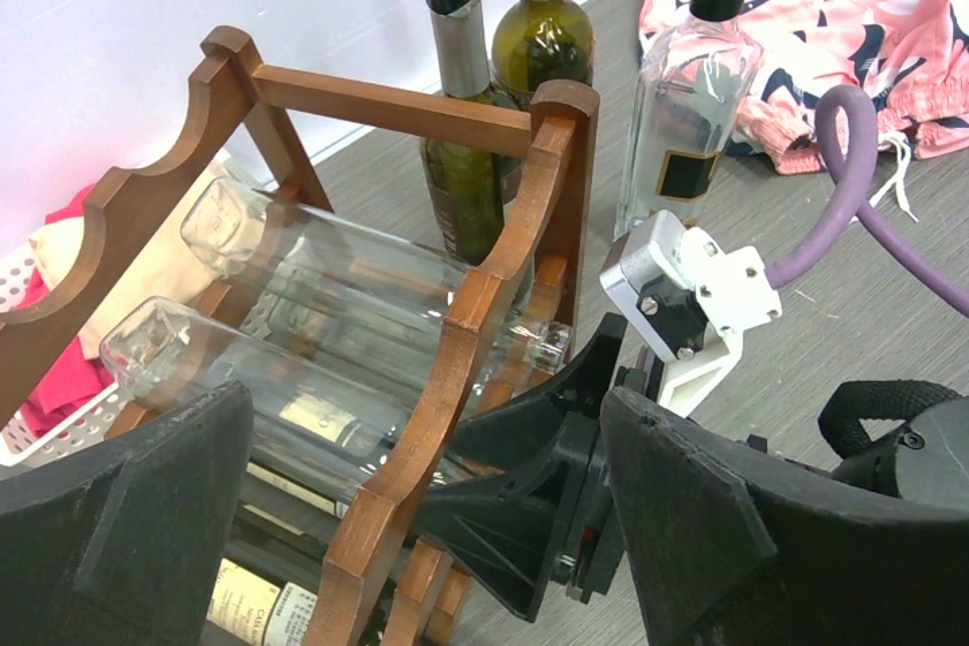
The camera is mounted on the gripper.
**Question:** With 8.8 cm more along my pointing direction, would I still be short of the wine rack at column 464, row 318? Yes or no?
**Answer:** No

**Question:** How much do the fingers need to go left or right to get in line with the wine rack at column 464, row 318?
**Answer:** Probably 14 mm to the right.

